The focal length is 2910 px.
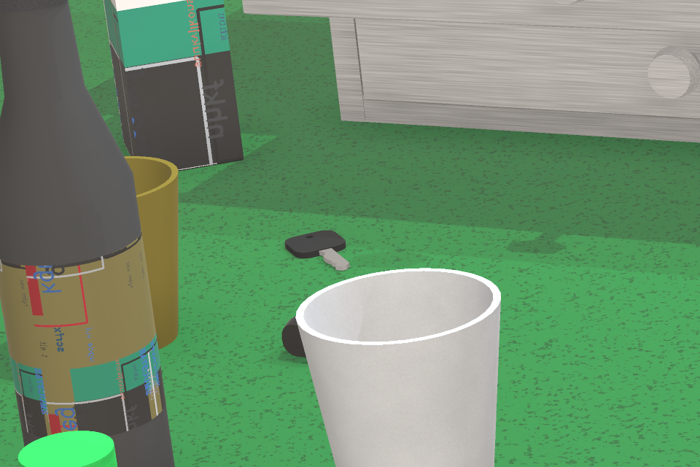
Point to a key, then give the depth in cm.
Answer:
(319,247), 146.1 cm

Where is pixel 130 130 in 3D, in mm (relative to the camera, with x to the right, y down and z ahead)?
(-122, -57, 1619)

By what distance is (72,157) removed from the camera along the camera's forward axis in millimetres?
1136

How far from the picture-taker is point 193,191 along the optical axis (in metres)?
1.578

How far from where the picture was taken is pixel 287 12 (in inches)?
59.53

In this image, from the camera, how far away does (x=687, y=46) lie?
153.1 centimetres

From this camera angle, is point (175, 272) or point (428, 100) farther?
point (428, 100)

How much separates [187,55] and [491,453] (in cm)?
51.6

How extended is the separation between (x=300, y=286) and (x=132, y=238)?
0.272 meters

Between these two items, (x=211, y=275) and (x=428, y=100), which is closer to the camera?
(x=211, y=275)

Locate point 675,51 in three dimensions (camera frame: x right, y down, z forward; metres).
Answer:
(0.169, -0.094, 1.509)

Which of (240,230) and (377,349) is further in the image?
(240,230)

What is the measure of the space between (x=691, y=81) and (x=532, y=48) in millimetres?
107

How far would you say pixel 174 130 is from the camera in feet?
5.270

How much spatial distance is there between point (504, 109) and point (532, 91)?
0.032m

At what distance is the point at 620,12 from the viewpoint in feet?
4.644

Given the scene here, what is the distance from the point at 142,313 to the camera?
45.94 inches

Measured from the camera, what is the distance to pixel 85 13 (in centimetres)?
196.4
